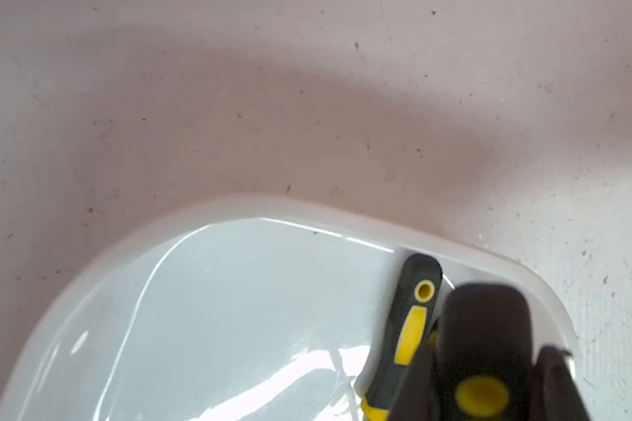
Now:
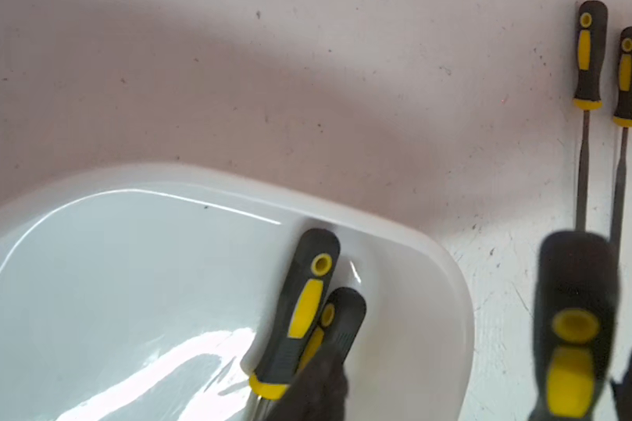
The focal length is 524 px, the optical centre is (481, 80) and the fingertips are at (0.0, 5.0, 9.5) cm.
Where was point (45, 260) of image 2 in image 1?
[181, 279]
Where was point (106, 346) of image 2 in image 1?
[232, 360]
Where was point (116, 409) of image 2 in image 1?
[240, 419]
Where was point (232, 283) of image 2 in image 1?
[341, 306]
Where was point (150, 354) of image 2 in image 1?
[270, 369]
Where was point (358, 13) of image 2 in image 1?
[452, 36]
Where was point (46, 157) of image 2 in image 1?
[178, 188]
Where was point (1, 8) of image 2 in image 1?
[137, 56]
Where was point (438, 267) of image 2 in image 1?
[537, 301]
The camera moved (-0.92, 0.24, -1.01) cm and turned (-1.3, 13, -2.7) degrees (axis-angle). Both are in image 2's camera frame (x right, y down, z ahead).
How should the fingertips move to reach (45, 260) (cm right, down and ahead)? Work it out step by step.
Same point in image 1: (181, 279)
Lens distortion: small
With the camera's turn undone = (181, 279) rotated by (1.3, -13, 2.7) degrees = (-11, 281)
Parallax in x = -11 - 45 = -56 px
Pixels from centre = -11 - 481 = -492 px
Depth = (focal length × move right - pixels from centre × move ahead) / parallax = (524 × (-0.92) - (-492) × (-1.01)) / (-56) = (-482.08 - 496.92) / (-56) = -979 / (-56) = 17.5 cm
Right of the camera ≈ -14.6 cm
Down from the camera ≈ 5.7 cm
Offset = (right, down, depth) - fingertips = (-14.6, 5.7, 17.5) - (0.0, 5.0, 9.5) = (-14.6, 0.7, 8.0) cm
Between the fingers? no
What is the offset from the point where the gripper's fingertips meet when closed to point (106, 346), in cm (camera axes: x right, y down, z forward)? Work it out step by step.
Same point in image 1: (232, 360)
Lens distortion: small
With the camera's turn undone = (232, 360) rotated by (1.3, -13, 2.7) degrees = (55, 370)
Parallax in x = 55 - 106 = -51 px
Pixels from centre = 55 - 481 = -426 px
Depth = (focal length × move right - pixels from centre × move ahead) / parallax = (524 × (-0.92) - (-426) × (-1.01)) / (-51) = (-482.08 - 430.26) / (-51) = -912.34 / (-51) = 17.9 cm
Right of the camera ≈ -12.9 cm
Down from the camera ≈ 8.5 cm
Offset = (right, down, depth) - fingertips = (-12.9, 8.5, 17.9) - (0.0, 5.0, 9.5) = (-12.9, 3.5, 8.4) cm
Between the fingers? no
